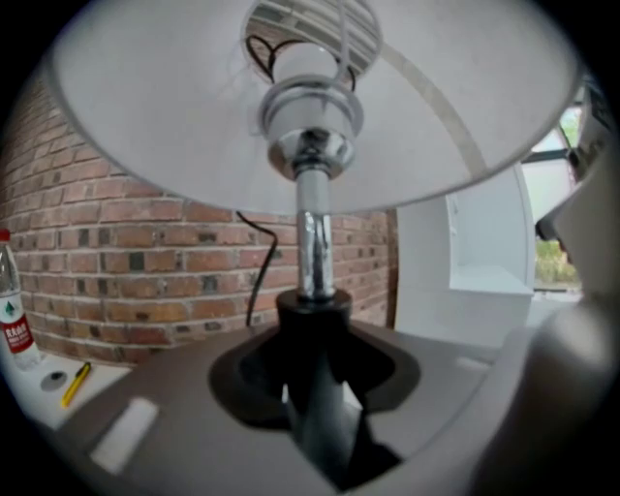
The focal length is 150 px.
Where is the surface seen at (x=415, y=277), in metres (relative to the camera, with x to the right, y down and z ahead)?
(0.469, 0.132, 0.574)

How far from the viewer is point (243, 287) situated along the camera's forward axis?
33.7cm

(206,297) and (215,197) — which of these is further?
(206,297)

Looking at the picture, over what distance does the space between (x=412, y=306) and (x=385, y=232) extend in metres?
0.381

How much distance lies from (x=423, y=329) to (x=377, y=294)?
0.283m

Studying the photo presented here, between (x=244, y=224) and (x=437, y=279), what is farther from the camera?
(x=437, y=279)

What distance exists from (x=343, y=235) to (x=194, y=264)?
0.461 metres

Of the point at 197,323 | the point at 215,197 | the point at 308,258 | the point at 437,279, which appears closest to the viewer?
the point at 308,258

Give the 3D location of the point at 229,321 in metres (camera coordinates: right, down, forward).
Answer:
(-0.203, 0.180, 0.312)

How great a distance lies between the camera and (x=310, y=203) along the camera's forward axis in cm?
7.0

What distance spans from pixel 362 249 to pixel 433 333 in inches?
20.02

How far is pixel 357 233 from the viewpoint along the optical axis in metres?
0.570

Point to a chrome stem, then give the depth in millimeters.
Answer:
(312,242), 70 millimeters

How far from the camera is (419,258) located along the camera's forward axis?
55.8cm

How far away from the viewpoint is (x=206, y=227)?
11.53 inches

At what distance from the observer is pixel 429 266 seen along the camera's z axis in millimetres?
521

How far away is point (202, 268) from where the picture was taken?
0.287m

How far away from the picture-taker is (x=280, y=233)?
393 millimetres
